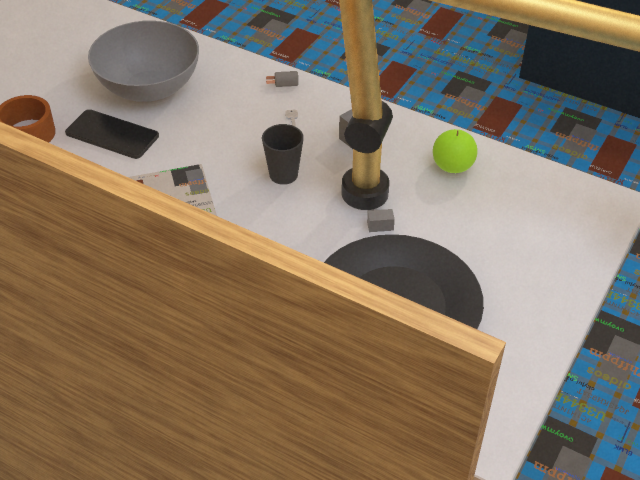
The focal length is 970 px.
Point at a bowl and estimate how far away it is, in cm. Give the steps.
Location: (144, 59)
Opposite edges: (88, 61), (197, 61)
Apparent size = 197 - 88 = 109 px
Real size ≈ 19.1 cm
Depth = focal length * real size / apparent size = 970 * 19.1 / 109 = 170.0 cm
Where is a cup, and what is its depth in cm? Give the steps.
Location: (283, 152)
Opposite edges: (283, 124), (283, 184)
Apparent size = 184 - 124 = 60 px
Real size ≈ 9.7 cm
Depth = focal length * real size / apparent size = 970 * 9.7 / 60 = 156.8 cm
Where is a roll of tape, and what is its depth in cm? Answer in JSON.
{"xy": [29, 111], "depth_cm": 168.3}
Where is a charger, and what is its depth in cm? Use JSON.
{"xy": [284, 79], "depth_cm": 174.8}
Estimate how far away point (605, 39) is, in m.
1.276
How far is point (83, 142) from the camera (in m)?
1.655
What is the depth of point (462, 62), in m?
2.983
